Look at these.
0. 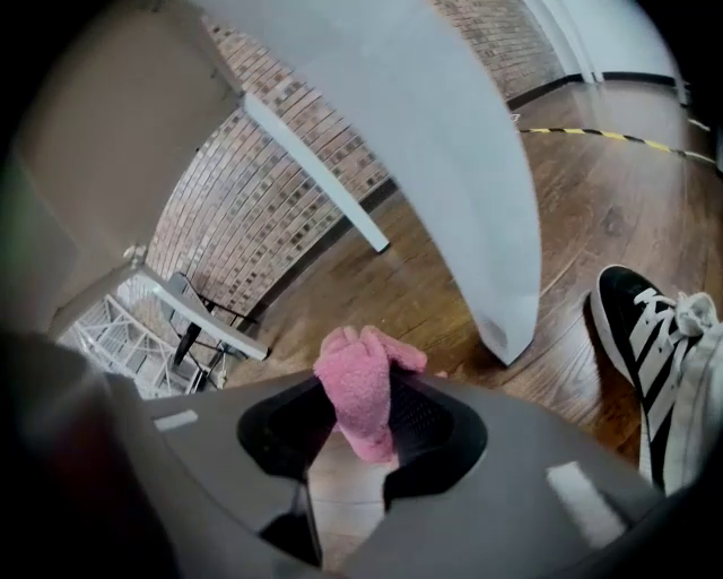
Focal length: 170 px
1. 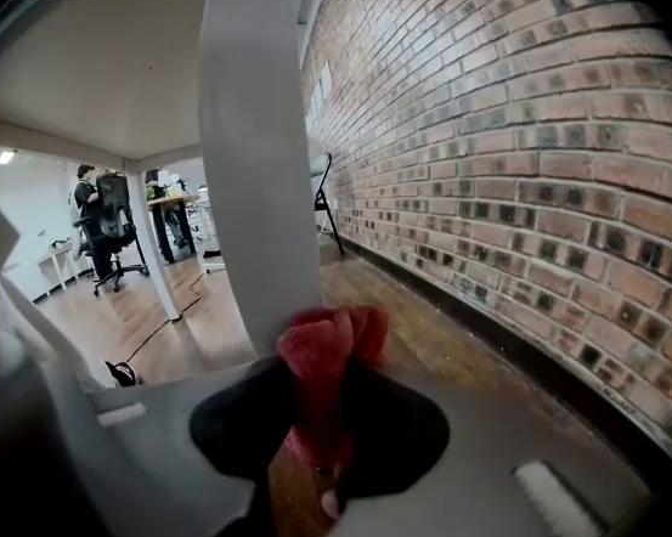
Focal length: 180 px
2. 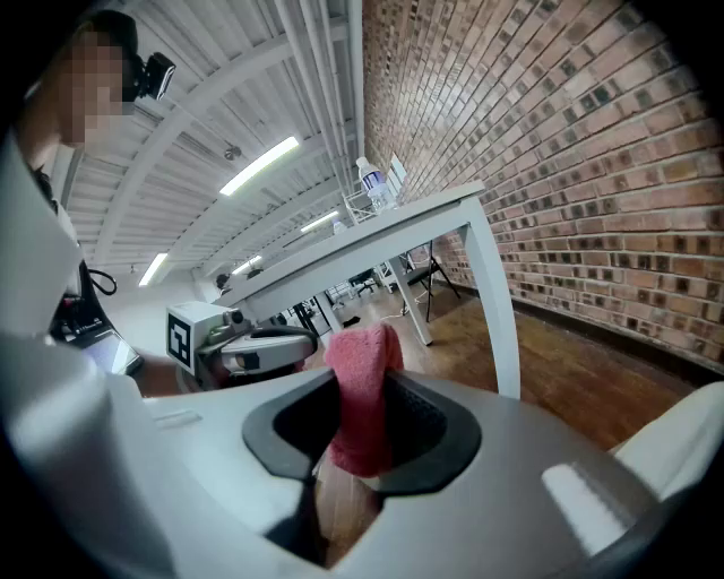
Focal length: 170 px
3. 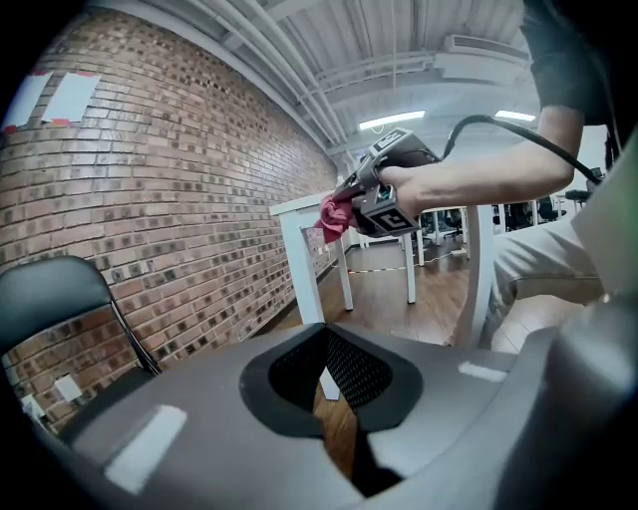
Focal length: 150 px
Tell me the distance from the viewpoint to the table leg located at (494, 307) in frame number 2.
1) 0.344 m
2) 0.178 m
1
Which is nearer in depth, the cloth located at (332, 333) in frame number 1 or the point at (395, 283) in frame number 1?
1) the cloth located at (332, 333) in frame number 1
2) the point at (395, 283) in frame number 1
1
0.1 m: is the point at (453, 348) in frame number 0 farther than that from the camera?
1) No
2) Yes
2
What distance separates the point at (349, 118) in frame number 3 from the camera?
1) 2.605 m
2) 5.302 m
1
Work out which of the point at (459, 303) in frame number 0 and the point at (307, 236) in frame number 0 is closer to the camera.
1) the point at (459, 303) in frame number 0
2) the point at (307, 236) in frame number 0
1
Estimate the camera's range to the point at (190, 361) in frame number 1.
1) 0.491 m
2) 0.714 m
1
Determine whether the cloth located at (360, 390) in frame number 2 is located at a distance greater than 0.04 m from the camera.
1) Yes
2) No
1
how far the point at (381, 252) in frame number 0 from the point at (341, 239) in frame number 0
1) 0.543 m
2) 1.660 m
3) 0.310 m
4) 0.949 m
1
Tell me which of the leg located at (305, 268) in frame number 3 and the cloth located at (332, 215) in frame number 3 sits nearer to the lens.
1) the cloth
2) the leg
1
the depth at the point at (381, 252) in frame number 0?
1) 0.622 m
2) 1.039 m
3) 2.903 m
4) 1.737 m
1
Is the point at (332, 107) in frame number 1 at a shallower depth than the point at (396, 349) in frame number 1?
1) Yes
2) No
2
